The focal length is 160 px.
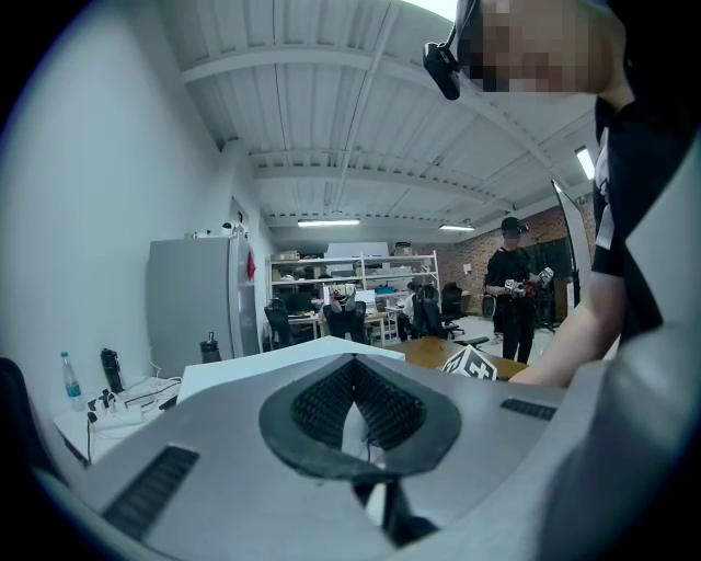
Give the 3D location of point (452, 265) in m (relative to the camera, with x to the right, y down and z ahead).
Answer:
(3.357, -0.325, 4.974)

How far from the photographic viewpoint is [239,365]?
32.1 cm

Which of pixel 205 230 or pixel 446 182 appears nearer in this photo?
pixel 205 230

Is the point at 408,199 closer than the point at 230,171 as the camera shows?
No

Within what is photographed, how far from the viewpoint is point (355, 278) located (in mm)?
3491

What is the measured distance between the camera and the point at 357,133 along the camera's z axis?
1555 millimetres

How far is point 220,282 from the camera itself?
70.0 centimetres

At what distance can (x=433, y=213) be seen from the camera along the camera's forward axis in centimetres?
371.9

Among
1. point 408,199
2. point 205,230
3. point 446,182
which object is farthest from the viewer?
point 408,199

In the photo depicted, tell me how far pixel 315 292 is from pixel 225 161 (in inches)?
116.93

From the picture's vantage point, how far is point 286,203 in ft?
9.722

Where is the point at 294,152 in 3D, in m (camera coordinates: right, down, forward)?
(-0.711, -1.531, 1.730)

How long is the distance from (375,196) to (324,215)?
4.069 feet

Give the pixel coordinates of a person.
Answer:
[513,290]

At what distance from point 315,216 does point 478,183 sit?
3392mm

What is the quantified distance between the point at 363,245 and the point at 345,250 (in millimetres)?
473

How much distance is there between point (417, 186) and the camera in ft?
7.756

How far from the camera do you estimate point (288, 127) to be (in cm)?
137.1
